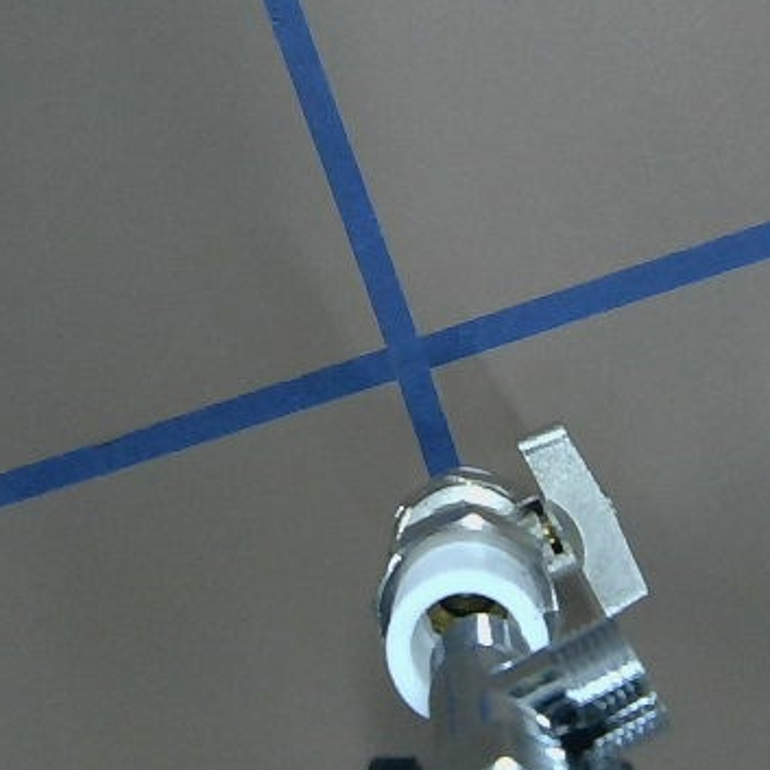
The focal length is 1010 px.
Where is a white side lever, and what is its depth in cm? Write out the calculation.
Location: (583, 518)
Endpoints: (543, 432), (632, 605)
Apparent size = sqrt((632 - 543)^2 + (605 - 432)^2) = 195 px
Real size: about 4.9 cm
Depth = focal length * real size / apparent size = 1010 * 4.9 / 195 = 25.4 cm
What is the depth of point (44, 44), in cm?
30.3
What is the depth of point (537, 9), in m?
0.291
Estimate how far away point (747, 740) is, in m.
0.294
